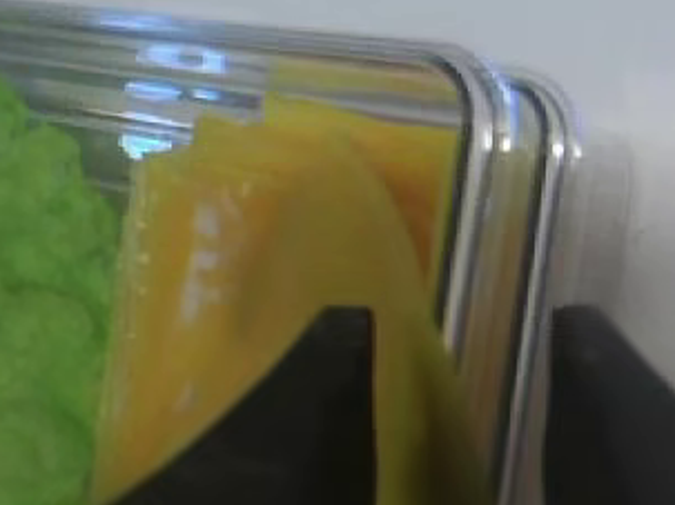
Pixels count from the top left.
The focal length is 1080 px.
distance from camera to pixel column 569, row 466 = 10.4 centimetres
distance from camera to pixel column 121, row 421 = 20.0 centimetres
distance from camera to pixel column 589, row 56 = 19.0 centimetres
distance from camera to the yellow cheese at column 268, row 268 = 17.5 centimetres
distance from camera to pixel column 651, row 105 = 18.4 centimetres
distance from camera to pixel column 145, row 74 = 21.1 centimetres
